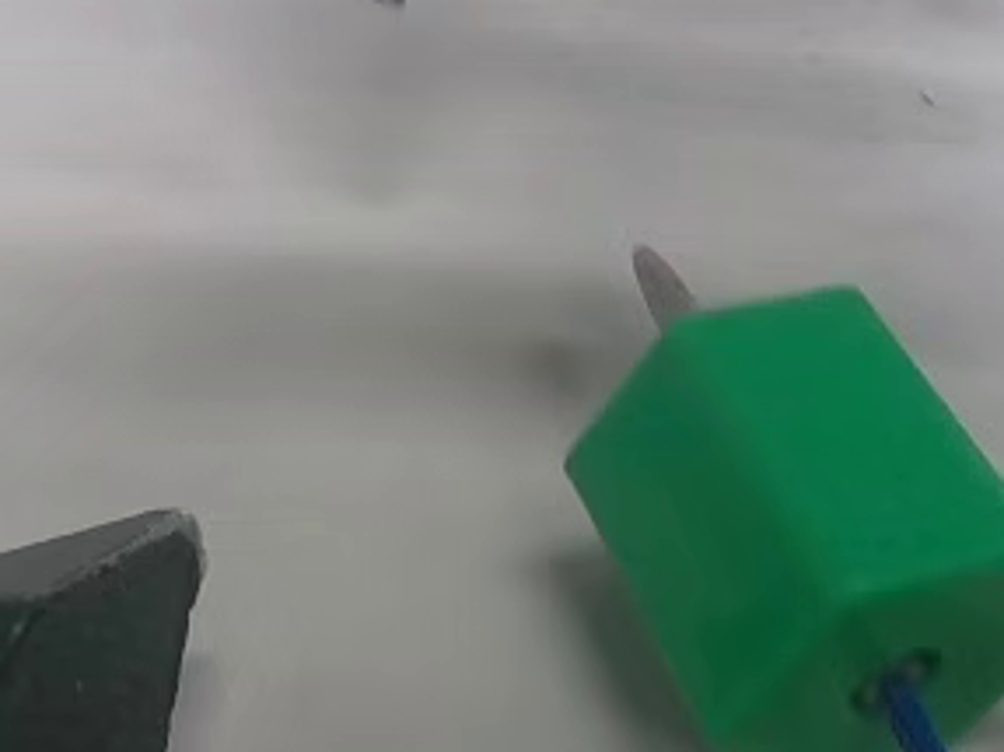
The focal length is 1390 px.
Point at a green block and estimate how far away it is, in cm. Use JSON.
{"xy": [809, 526], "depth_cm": 9.7}
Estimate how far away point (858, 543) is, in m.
0.096
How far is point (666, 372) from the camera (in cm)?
10.8
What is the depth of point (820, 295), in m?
0.113
